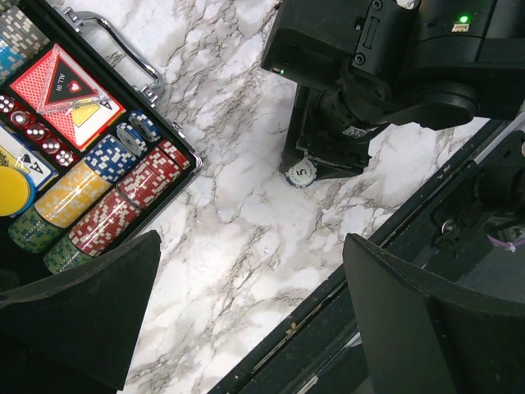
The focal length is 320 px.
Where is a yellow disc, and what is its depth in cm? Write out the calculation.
Pixel: (15, 189)
Endpoints: (15, 169), (15, 213)
Apparent size = 213 - 169 = 44 px
Real size ≈ 4.4 cm
Distance from the camera = focal length · real size / apparent size = 320 · 4.4 / 44 = 32.0 cm
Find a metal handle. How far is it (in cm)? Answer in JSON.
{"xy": [79, 20], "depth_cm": 33.2}
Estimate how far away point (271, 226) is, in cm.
41.9
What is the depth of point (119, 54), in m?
0.366
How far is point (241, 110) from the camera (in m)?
0.401
